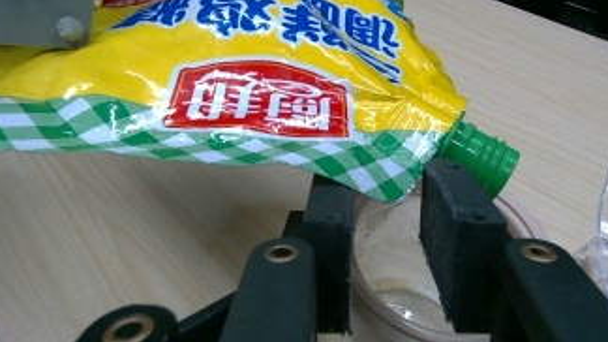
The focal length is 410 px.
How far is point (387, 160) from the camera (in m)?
0.095
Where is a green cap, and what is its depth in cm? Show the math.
Position in the image: (470, 149)
Edge pixels: (451, 131), (508, 177)
Size in pixels = sqrt((508 - 451)^2 + (177 - 131)^2) = 73 px
Actual size ≈ 1.9 cm
Distance = focal length * actual size / size in pixels = 410 * 1.9 / 73 = 10.7 cm
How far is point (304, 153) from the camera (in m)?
0.090
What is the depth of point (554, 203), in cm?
28.5
